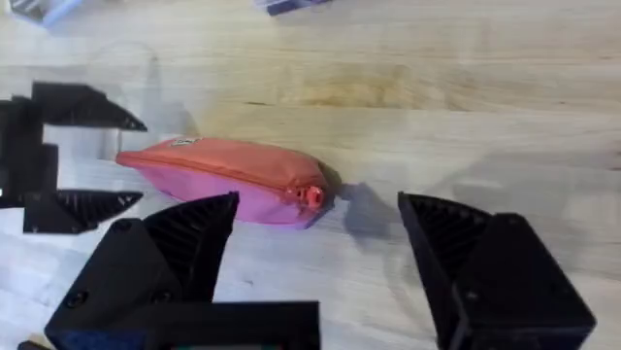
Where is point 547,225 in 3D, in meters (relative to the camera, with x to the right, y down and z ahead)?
(0.208, 0.049, 0.316)

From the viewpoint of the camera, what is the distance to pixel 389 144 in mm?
369

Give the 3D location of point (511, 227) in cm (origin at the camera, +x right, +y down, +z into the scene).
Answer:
(7.4, 2.2, 13.4)

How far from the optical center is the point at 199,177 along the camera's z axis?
0.338 m

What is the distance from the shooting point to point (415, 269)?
1.159 feet

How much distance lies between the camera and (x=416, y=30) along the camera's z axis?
367 millimetres

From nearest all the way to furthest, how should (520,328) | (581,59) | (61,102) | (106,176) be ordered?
(520,328)
(581,59)
(61,102)
(106,176)

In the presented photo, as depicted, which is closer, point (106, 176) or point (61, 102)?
point (61, 102)

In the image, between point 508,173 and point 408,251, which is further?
point 408,251

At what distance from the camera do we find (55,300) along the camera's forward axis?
0.527 m

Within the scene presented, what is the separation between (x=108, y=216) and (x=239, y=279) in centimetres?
15.9

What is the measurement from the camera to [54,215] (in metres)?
0.343

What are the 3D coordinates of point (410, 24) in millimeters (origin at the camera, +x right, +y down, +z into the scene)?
(100, -151, 369)

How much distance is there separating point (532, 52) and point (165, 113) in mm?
429

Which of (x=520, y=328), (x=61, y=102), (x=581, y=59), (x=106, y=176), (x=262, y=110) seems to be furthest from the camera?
(x=106, y=176)

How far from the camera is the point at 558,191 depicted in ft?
1.033

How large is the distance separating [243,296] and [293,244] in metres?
0.091

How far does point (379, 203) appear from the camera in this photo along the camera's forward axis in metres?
0.369

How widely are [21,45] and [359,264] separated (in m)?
0.658

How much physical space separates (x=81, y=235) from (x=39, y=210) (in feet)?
0.650

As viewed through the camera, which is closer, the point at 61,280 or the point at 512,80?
the point at 512,80

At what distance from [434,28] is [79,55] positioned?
0.518 meters

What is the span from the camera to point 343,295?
37.7cm
